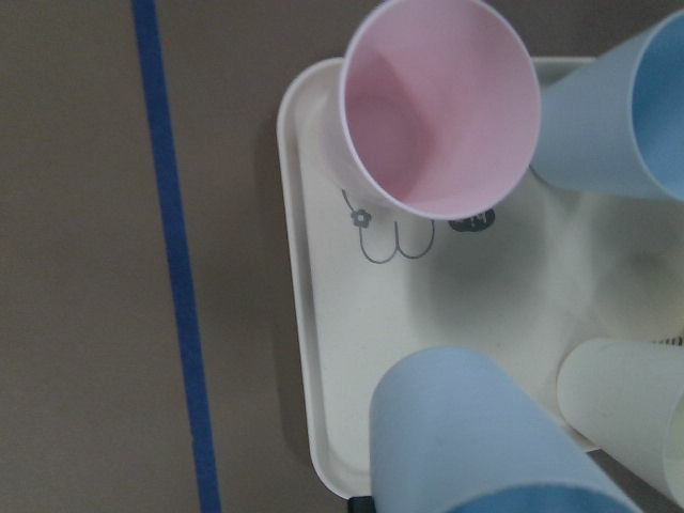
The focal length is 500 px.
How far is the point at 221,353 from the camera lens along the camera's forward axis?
9.56 inches

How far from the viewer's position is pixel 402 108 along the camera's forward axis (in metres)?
0.253

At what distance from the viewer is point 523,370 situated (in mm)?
289

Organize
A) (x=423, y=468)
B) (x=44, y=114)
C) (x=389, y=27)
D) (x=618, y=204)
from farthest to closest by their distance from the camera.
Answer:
(x=618, y=204) → (x=44, y=114) → (x=389, y=27) → (x=423, y=468)

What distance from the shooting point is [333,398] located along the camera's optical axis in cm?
26.0

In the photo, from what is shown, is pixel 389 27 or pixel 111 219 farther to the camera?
pixel 111 219

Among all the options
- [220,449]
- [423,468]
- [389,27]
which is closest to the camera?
[423,468]

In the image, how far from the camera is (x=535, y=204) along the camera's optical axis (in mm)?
282

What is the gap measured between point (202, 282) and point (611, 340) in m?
0.230

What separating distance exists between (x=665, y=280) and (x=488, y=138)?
18.7 centimetres

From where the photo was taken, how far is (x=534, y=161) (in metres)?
0.272

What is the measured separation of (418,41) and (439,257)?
113 millimetres

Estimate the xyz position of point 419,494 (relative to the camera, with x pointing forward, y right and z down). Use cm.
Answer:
(11.3, 1.7, 5.3)

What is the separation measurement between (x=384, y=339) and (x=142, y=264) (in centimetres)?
12.6

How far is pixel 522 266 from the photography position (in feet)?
0.930

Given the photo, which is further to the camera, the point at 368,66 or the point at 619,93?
the point at 368,66

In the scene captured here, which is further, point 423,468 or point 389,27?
point 389,27

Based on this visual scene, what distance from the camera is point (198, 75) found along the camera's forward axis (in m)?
0.229

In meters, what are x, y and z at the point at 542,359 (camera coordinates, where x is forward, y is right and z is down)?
(0.292, 0.117, 0.059)

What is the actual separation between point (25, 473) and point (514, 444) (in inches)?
8.66

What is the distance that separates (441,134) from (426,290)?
83 millimetres

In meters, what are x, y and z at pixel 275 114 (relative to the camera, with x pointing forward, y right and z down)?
(0.241, -0.033, -0.070)

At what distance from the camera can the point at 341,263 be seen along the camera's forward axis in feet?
0.835
